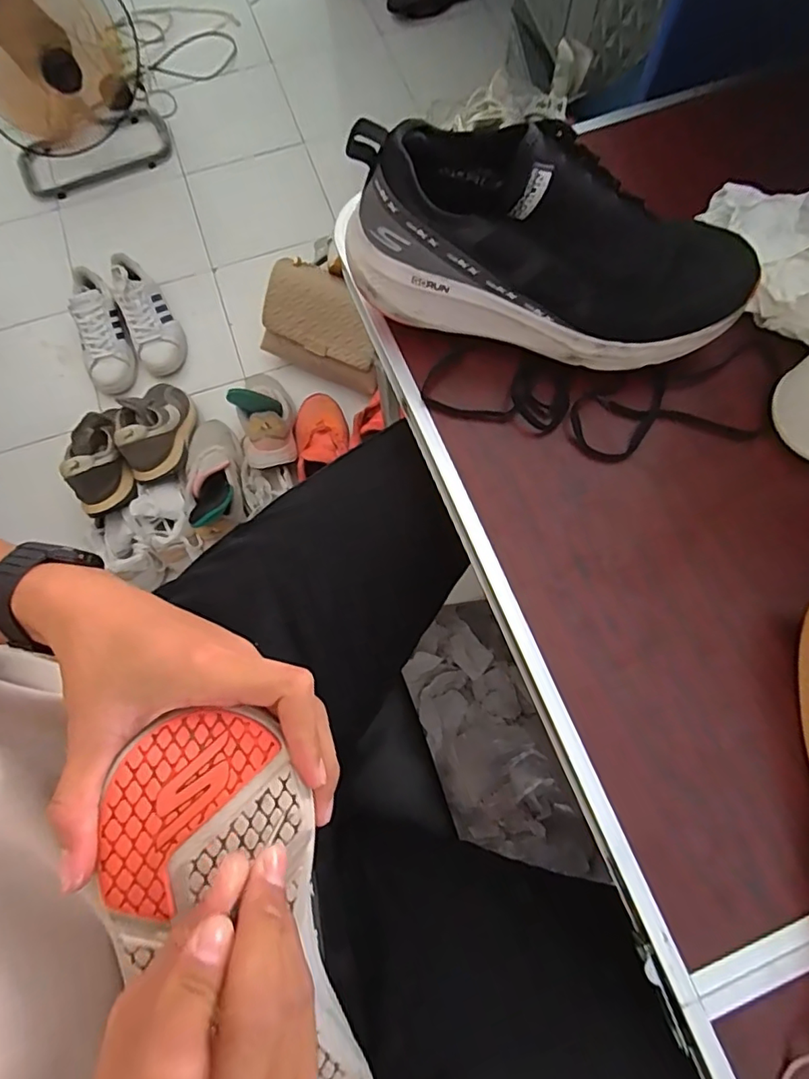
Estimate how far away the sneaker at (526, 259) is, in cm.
35.9
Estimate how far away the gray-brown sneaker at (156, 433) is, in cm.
97.9
